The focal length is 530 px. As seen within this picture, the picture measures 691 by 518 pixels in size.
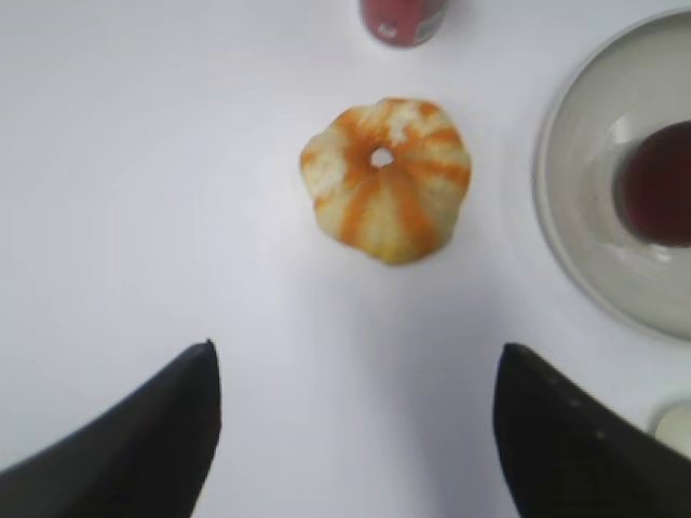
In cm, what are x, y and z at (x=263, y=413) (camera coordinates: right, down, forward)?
(-5.2, 11.0, 34.0)

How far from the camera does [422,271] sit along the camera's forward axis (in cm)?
34.0

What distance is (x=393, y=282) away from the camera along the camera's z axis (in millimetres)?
340

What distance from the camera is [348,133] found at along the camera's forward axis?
0.32m

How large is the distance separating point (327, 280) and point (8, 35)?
0.26 meters

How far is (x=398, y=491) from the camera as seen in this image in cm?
33.6

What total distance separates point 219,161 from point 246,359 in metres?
0.13

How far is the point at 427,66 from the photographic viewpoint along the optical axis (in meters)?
0.34

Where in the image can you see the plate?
(572,237)

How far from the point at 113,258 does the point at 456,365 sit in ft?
0.76

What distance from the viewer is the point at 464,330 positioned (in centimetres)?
33.8

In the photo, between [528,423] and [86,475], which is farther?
[528,423]

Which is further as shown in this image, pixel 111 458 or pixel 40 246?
pixel 40 246

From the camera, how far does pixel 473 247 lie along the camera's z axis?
0.34 metres

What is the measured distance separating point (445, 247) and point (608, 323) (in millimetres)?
112

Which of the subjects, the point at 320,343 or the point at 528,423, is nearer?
the point at 528,423

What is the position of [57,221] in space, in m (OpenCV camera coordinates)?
(-0.186, -0.013, 0.346)

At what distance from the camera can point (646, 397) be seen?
335mm
